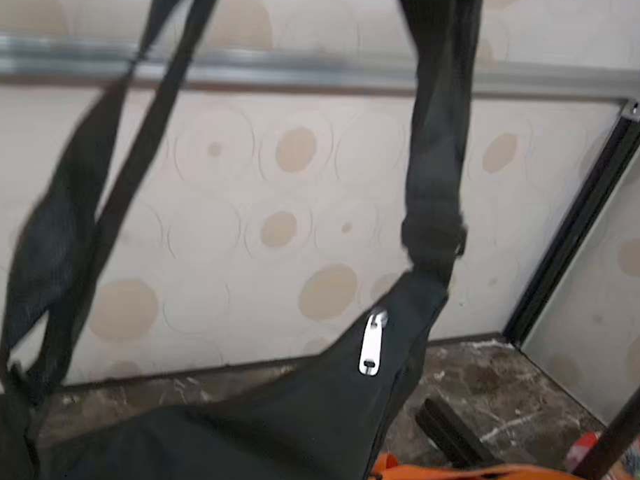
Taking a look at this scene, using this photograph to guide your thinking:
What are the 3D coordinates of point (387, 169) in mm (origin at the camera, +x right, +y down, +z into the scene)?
(87, -91, 728)

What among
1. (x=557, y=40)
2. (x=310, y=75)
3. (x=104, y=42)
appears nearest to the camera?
(x=104, y=42)

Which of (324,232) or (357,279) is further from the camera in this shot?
(357,279)

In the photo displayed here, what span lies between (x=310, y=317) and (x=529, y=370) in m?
0.393

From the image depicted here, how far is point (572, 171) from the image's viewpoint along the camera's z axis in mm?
906

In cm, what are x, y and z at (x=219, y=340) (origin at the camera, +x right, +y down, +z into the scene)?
(-16.2, 15.1, 73.1)

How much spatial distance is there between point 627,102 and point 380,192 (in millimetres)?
403

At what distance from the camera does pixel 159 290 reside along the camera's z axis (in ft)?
2.082

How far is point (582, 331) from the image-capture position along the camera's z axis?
0.964 m

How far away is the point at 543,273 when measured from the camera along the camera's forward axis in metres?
0.988

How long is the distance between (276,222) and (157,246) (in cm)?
17.3

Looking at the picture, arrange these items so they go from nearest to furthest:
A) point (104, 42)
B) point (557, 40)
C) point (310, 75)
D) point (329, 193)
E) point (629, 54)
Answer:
point (104, 42)
point (310, 75)
point (329, 193)
point (557, 40)
point (629, 54)

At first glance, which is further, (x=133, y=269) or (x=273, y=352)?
(x=273, y=352)

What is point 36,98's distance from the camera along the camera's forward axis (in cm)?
44.9

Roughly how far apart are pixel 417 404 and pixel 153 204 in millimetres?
488

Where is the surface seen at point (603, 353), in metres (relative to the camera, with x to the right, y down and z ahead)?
(0.464, 0.188, 0.934)

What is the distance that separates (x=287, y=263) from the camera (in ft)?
2.378

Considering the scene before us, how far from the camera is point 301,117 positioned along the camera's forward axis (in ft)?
2.034

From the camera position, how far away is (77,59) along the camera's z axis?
438 millimetres

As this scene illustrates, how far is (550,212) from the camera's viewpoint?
937mm

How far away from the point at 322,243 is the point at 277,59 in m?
0.278

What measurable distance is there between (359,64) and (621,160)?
0.509 meters

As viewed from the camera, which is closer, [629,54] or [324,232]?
[324,232]
